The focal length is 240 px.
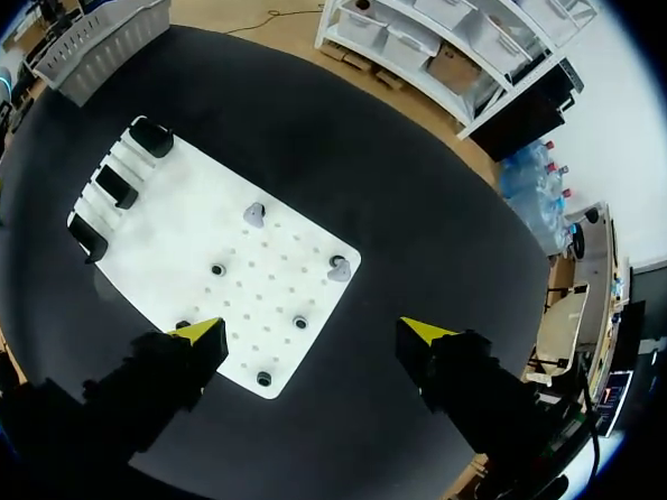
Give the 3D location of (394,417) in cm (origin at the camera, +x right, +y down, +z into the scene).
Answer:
(6.8, 18.4, 20.6)

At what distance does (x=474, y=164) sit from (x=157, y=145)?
1.654m

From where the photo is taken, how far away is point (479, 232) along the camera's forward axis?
26.2cm

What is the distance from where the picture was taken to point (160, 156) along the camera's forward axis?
0.168m

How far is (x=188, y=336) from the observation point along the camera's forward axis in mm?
74

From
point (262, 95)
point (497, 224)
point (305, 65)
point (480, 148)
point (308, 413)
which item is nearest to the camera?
point (308, 413)

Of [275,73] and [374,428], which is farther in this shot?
[275,73]

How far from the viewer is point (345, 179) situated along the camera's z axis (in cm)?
22.5

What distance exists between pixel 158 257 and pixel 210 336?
13.5 centimetres

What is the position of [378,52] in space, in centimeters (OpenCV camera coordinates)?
(29.5, -119.4, 104.9)

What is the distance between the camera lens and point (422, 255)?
23.5cm

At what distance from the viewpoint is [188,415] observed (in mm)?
157

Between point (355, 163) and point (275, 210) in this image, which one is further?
point (355, 163)

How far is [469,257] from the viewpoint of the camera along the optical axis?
0.253 meters

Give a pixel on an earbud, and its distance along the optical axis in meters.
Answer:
(340, 269), 0.172 meters

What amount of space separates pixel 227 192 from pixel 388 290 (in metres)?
0.174

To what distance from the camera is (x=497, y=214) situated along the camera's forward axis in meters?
0.279

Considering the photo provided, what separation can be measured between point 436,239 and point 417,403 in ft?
0.612
